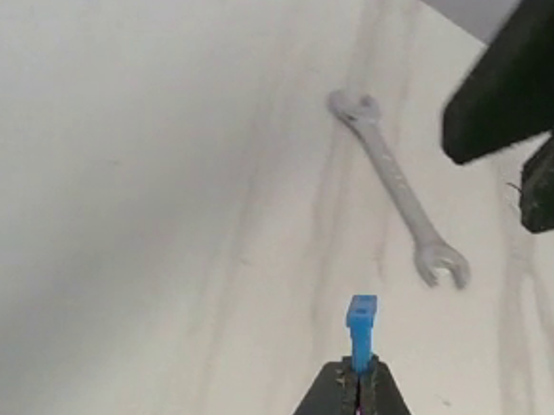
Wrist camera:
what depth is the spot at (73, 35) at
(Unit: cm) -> 48.6
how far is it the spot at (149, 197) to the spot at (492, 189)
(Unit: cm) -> 23.6
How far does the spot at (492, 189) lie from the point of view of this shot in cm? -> 50.8
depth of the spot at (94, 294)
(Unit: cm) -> 36.3
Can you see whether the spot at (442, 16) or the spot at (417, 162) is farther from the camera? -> spot at (442, 16)
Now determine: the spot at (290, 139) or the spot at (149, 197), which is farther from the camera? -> spot at (290, 139)
